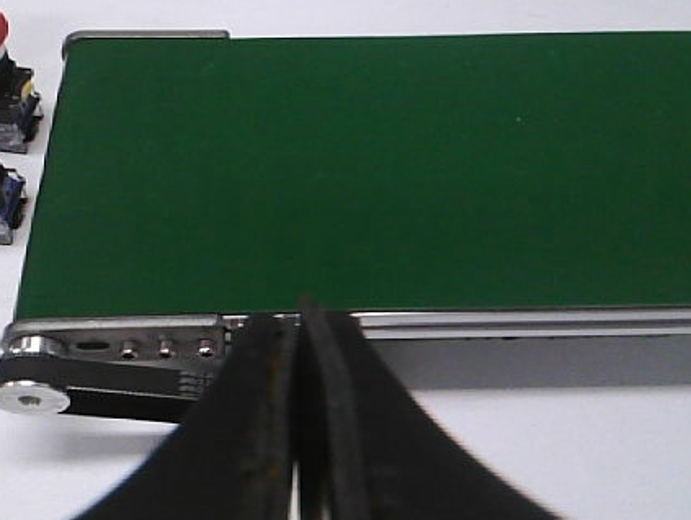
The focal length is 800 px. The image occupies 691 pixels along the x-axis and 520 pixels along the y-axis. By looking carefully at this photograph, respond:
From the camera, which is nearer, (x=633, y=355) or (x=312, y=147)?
(x=312, y=147)

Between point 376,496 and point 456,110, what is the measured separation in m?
0.31

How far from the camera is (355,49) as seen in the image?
0.38 metres

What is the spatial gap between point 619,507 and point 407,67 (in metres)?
0.21

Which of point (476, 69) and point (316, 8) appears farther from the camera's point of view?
point (316, 8)

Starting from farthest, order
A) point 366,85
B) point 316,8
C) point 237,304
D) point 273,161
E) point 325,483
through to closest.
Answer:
point 316,8
point 366,85
point 273,161
point 237,304
point 325,483

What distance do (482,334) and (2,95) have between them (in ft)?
0.85

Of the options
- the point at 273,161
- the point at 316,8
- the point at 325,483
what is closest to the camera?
the point at 325,483

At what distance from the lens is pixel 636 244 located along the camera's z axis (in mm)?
328

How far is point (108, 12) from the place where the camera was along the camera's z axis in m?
0.48

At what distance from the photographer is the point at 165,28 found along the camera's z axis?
476 millimetres

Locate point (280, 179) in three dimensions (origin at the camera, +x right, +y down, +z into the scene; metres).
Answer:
(-0.027, -0.034, 0.334)

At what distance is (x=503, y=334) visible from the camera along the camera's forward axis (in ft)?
1.05

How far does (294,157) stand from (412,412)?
0.26m

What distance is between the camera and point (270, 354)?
0.10 metres

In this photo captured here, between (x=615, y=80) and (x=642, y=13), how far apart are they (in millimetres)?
161

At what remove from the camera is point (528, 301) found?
0.31 meters

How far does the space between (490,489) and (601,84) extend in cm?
33.6

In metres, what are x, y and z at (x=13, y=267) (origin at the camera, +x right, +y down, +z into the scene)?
(-0.160, 0.004, 0.381)

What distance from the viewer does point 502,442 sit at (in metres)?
0.36

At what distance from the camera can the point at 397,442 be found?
7.9 centimetres

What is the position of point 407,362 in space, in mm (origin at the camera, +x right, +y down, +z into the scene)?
(28, 46, 372)

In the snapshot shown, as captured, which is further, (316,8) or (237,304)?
(316,8)
